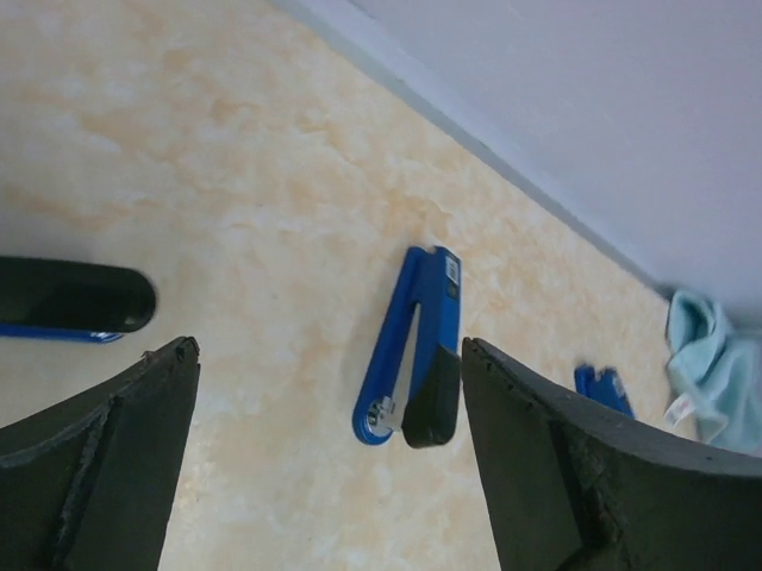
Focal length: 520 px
Measured along the approach axis, the fingertips are short of the blue stapler at (426, 290) by 157 millimetres.
Taken left-right from the claw, the blue stapler at (426, 290) is located 71 millimetres right.
